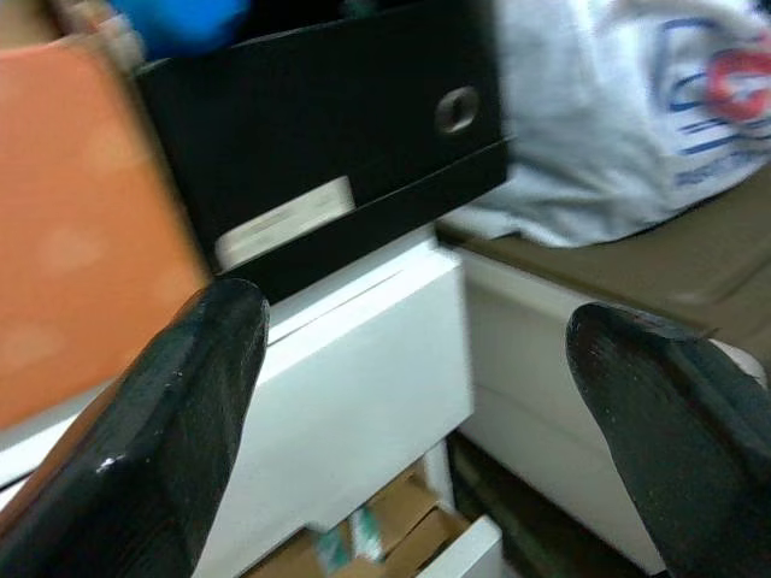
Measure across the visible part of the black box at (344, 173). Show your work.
True size ~ 12.2 cm
Endpoints: (309, 27), (364, 253)
Apparent size = sqrt((364 - 309)**2 + (253 - 27)**2) = 233 px
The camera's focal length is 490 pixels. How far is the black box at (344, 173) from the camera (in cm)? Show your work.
Distance from the camera = focal length * true size / apparent size = 490 * 12.2 / 233 = 25.7 cm
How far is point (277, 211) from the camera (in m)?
0.248
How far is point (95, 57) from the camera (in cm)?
18.3
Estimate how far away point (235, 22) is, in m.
0.189
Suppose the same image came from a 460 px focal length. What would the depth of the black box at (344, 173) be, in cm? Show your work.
Distance from the camera = focal length * true size / apparent size = 460 * 12.2 / 233 = 24.1 cm
